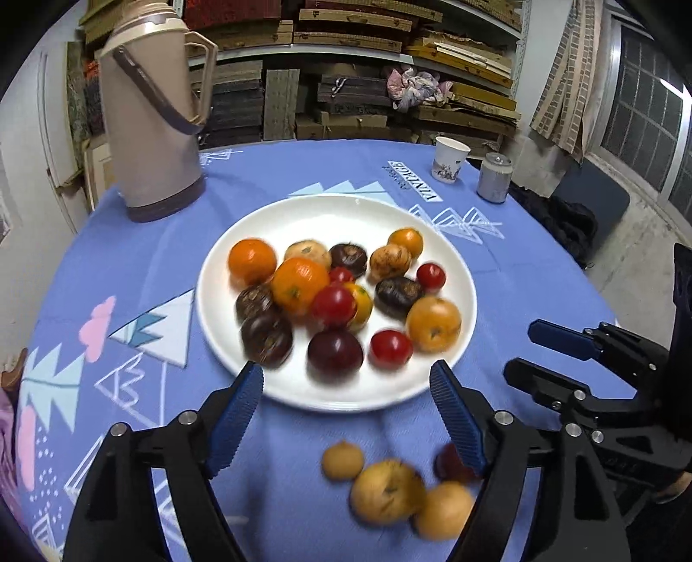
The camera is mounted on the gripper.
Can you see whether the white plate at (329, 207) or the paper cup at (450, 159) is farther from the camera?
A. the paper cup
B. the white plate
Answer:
A. the paper cup
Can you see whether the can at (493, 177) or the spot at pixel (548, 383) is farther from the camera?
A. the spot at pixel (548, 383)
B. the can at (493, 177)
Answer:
B. the can at (493, 177)
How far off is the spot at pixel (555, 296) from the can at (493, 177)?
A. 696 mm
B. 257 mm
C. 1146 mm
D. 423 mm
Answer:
B. 257 mm
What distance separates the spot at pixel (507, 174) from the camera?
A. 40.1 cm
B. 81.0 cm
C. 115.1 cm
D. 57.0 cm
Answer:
A. 40.1 cm
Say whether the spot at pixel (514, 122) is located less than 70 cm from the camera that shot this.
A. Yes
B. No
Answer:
B. No
